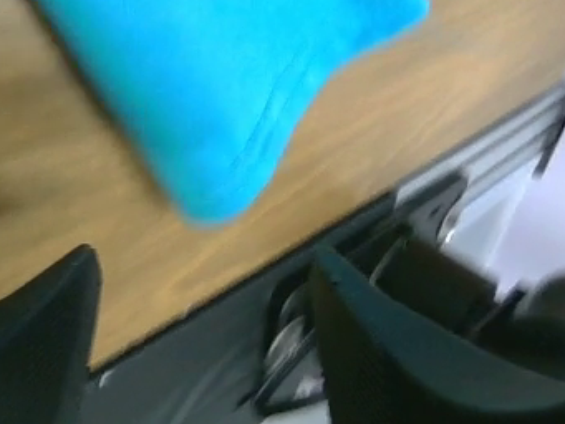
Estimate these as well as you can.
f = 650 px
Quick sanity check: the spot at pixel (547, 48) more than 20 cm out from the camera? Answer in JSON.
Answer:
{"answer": true}
